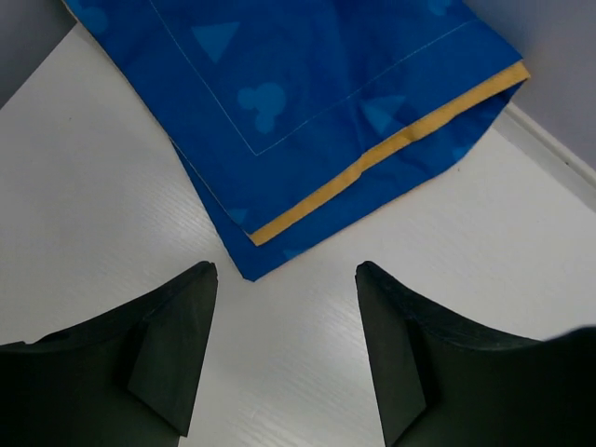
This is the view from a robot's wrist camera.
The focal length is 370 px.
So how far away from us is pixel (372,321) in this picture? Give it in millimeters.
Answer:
125 millimeters or so.
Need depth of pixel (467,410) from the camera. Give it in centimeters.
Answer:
5.9 centimeters or so.
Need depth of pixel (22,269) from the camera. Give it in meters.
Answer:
It's roughly 0.243 meters from the lens.
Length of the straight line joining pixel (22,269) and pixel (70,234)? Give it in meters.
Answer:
I get 0.038 meters.
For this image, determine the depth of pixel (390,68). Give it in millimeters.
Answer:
The camera is 263 millimeters from pixel (390,68).
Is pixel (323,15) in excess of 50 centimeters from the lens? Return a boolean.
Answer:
false
